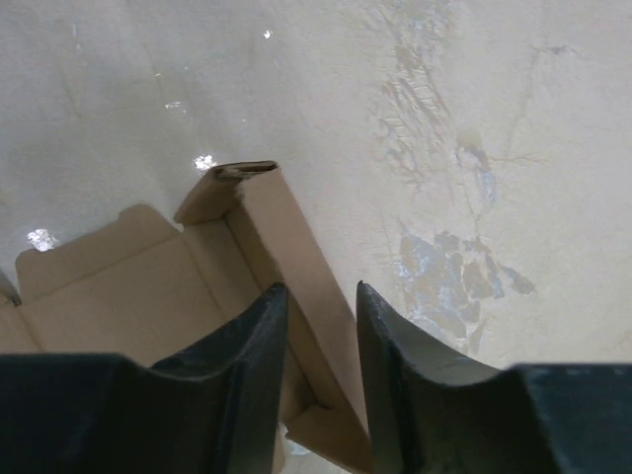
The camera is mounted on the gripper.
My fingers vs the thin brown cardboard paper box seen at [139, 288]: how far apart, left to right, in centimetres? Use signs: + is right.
-9.5
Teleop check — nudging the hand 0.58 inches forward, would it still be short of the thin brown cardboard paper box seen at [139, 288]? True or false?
true
